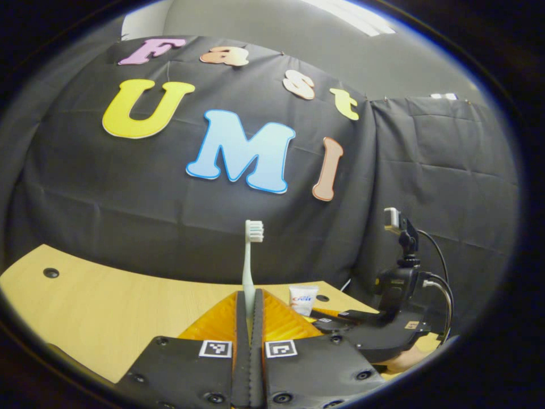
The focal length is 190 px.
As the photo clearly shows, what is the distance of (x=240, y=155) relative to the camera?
0.69m

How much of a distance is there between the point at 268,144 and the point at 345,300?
2.678 ft

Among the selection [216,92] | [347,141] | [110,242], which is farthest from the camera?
[347,141]

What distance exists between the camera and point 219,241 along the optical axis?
0.68 metres

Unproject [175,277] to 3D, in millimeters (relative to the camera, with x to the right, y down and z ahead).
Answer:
(-383, 336, 602)

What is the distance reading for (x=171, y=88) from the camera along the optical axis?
0.51 metres

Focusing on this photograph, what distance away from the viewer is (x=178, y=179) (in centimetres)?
59.3

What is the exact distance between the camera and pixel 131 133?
1.551 ft

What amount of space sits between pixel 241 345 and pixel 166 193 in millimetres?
646

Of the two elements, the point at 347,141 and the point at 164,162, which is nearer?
the point at 164,162

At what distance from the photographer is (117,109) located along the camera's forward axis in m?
0.41

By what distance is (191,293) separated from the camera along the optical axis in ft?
1.44

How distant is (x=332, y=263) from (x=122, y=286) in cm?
95.9

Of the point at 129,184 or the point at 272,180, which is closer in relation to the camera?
the point at 129,184

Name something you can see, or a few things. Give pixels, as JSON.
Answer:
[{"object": "pale slim plastic toothbrush", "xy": [248, 286]}, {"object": "light wooden desk", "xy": [113, 312]}, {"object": "white squeeze toothpaste tube", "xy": [303, 299]}]

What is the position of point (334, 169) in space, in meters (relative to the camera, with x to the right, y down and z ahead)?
(0.318, -0.200, 0.871)

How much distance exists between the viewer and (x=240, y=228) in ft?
2.35

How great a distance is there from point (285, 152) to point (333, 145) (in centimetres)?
29.2
